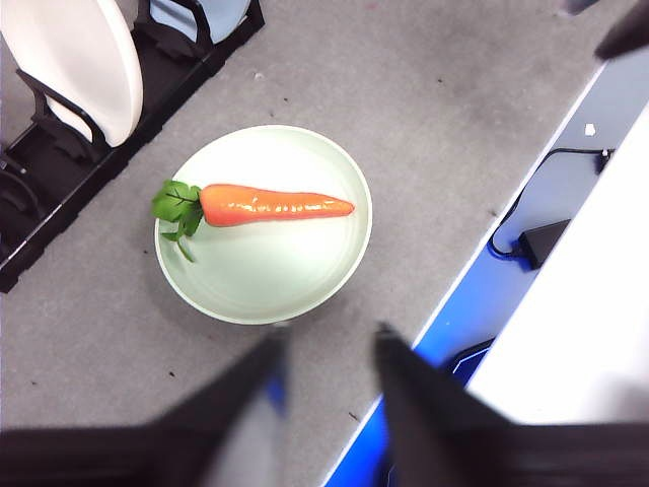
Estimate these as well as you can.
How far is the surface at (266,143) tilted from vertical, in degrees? 47 deg
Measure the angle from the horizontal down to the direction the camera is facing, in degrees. 66 deg
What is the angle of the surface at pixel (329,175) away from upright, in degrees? 68 deg
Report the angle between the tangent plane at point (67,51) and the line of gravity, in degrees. 28 deg
